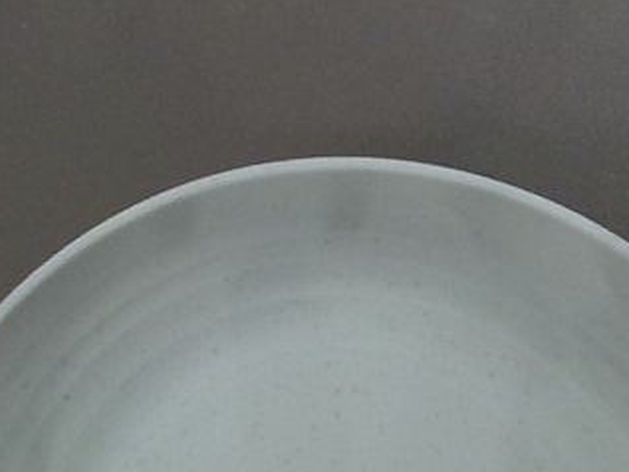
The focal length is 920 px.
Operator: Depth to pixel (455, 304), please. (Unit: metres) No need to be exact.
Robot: 0.21 metres
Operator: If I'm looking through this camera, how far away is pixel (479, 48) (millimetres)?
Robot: 221 millimetres
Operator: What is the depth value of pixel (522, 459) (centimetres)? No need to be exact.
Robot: 21 centimetres
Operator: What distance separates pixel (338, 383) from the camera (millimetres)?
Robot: 211 millimetres
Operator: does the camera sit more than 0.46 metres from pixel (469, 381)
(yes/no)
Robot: no
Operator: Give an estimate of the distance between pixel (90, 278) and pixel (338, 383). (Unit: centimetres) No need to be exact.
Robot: 6 centimetres
